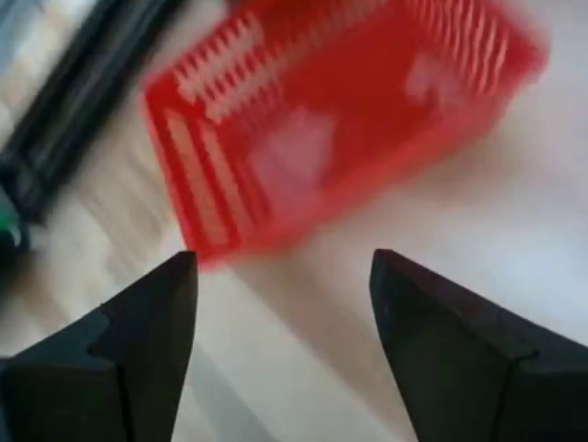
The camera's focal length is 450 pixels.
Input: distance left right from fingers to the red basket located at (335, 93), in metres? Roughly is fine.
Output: right by 0.04m
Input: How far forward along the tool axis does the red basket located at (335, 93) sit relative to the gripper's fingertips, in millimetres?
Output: 158mm
